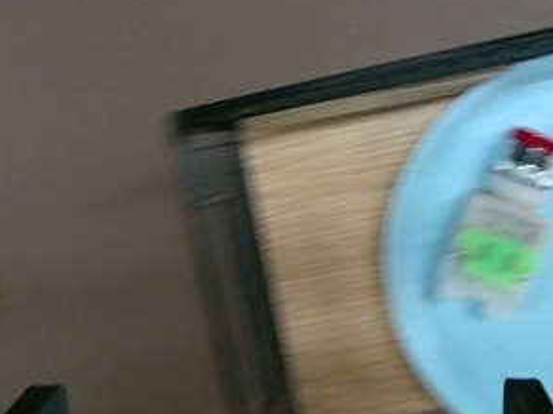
Q: How far is point (94, 340) from me, looking through this camera? Roughly is fine.
A: 0.54 m.
Q: What's the z-distance of point (517, 202) from the camera? Roughly is fine.
A: 0.33 m.
Q: Which of point (190, 253) and point (443, 242) is the camera farther from?
A: Point (190, 253).
Q: Could you estimate how much farther point (135, 150) is from the camera than point (508, 122)? Roughly is fine.
A: 0.20 m.
